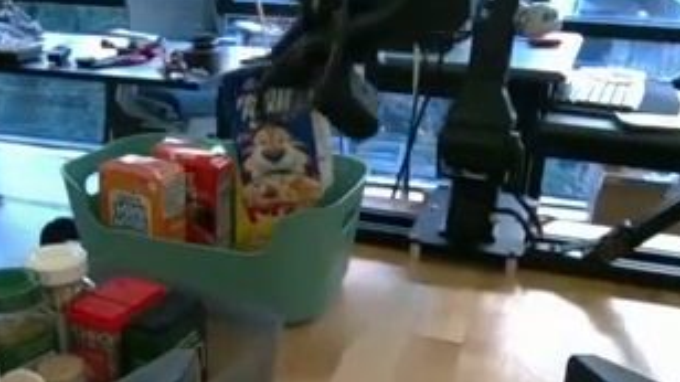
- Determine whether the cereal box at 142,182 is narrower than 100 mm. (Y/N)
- Y
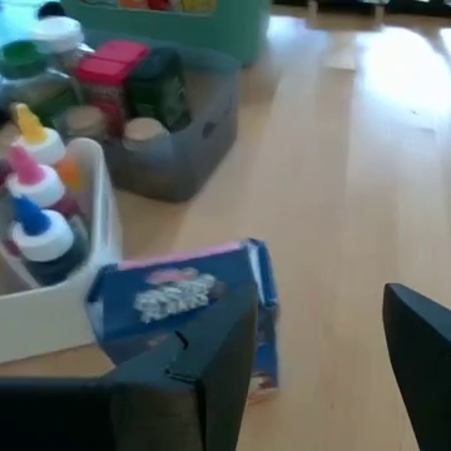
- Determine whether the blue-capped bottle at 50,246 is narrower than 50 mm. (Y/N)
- Y
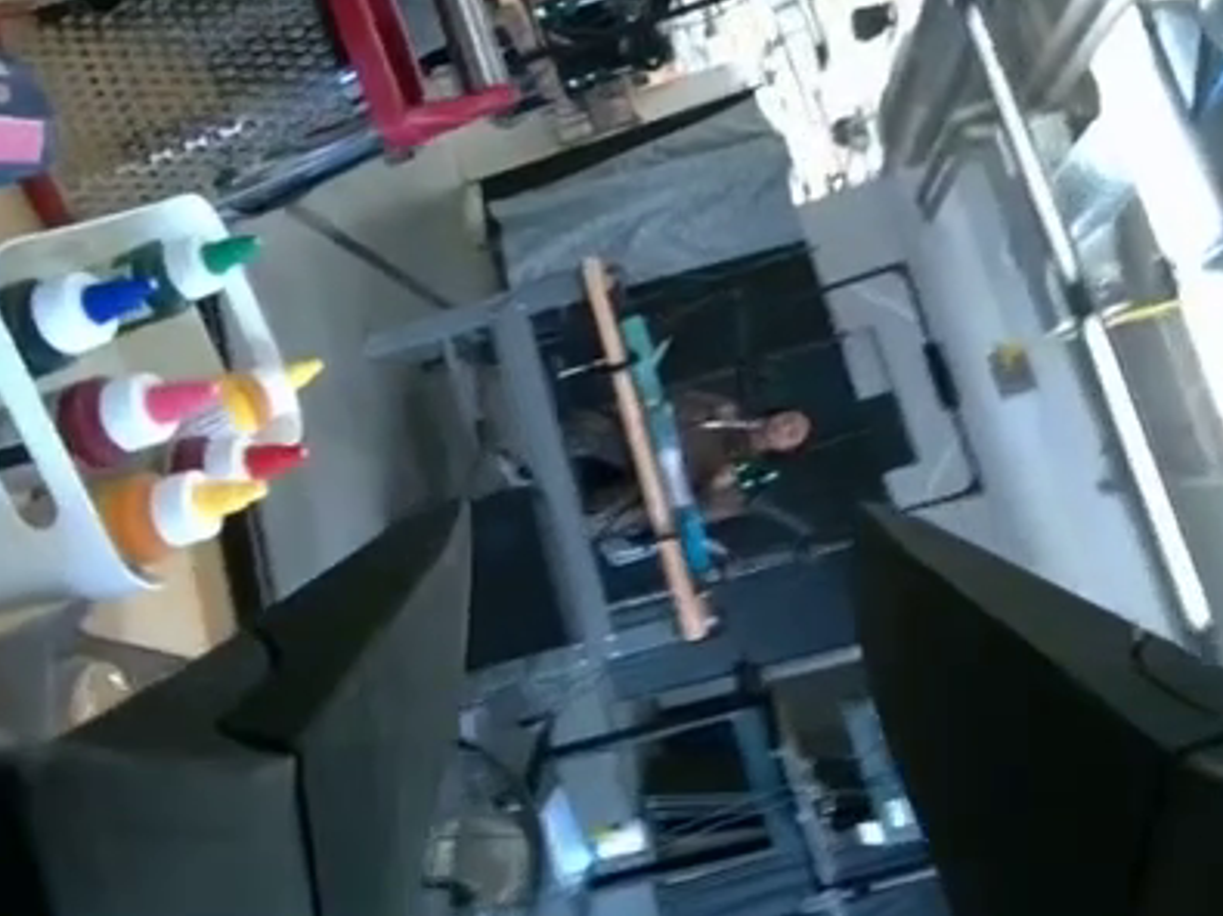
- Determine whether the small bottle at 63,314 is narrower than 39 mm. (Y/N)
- Y
